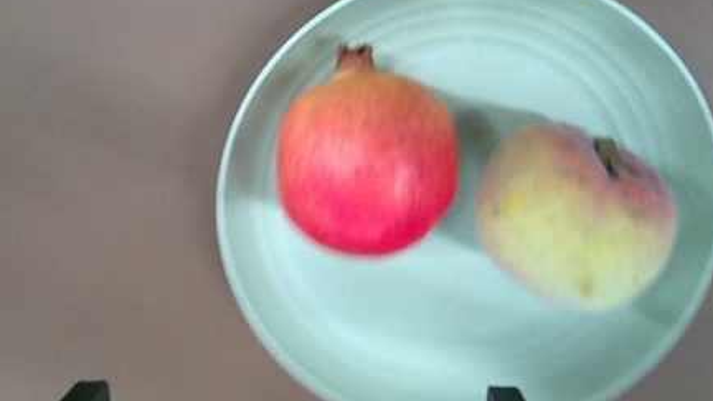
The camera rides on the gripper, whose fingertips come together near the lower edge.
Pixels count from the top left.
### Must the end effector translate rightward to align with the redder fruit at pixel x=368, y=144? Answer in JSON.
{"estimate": true}

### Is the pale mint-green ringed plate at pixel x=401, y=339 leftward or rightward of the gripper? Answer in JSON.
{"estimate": "right"}

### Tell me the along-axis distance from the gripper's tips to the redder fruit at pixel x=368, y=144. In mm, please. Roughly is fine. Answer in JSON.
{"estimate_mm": 84}

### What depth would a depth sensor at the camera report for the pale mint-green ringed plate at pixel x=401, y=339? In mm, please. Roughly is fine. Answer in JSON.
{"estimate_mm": 326}

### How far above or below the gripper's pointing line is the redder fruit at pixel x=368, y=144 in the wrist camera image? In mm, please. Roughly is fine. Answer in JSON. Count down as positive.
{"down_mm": -59}

